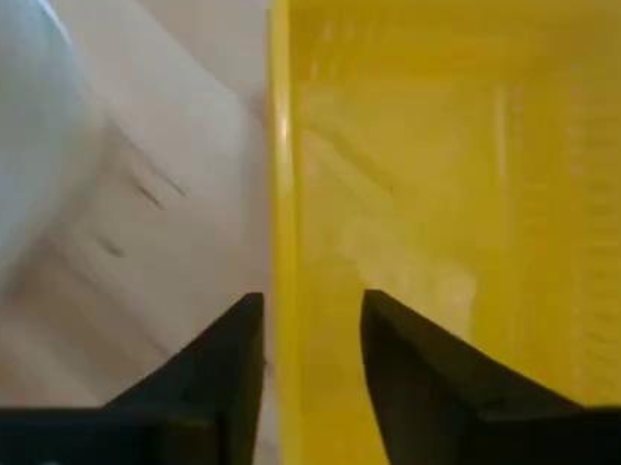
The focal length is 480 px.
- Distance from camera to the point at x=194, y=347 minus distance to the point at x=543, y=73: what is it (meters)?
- roughly -0.113 m
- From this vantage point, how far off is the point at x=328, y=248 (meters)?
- roughly 0.196 m
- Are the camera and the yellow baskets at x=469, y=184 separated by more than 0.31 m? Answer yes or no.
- no
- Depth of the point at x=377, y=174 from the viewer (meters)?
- roughly 0.199 m
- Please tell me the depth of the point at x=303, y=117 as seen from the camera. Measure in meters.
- roughly 0.194 m
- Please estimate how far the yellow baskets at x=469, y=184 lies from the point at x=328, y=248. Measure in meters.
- roughly 0.067 m
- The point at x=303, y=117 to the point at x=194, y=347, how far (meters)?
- roughly 0.137 m
